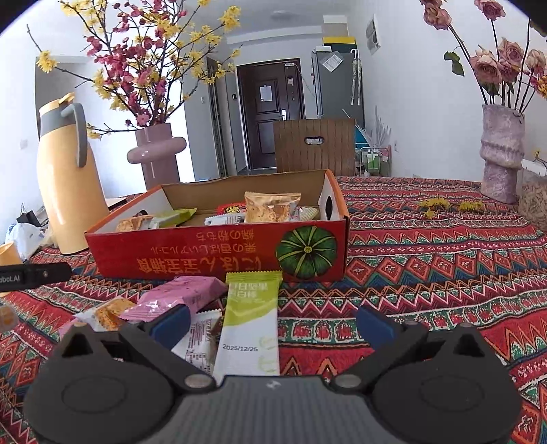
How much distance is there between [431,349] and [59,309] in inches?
14.77

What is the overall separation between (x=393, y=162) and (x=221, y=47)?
3.500 m

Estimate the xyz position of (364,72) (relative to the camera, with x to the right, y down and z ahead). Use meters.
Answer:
(0.985, -1.891, 2.162)

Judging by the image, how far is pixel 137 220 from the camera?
0.304 m

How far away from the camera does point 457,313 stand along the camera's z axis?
183 mm

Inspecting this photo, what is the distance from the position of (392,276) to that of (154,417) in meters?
0.259

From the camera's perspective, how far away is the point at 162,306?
0.183 meters

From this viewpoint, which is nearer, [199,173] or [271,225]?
[271,225]

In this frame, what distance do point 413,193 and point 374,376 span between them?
1.772 ft

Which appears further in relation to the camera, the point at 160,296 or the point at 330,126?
the point at 330,126

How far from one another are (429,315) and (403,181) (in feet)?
1.649

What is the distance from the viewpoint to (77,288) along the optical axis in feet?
0.894

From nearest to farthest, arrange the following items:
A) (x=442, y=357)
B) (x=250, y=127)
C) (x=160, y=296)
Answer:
1. (x=442, y=357)
2. (x=160, y=296)
3. (x=250, y=127)

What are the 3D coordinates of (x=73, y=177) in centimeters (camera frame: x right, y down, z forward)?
(-36.4, -12.6, 34.2)

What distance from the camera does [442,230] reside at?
32.7cm

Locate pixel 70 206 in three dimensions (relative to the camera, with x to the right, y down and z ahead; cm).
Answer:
(-37.4, -7.4, 35.4)

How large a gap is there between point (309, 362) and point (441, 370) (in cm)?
13.1

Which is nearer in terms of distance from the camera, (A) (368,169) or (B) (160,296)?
(B) (160,296)

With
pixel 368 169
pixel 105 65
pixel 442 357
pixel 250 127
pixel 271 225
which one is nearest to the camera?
pixel 442 357

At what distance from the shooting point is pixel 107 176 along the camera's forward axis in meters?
2.811

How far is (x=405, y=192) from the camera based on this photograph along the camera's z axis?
505 mm

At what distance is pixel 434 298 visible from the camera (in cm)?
20.8

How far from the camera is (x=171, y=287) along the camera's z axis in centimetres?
22.0
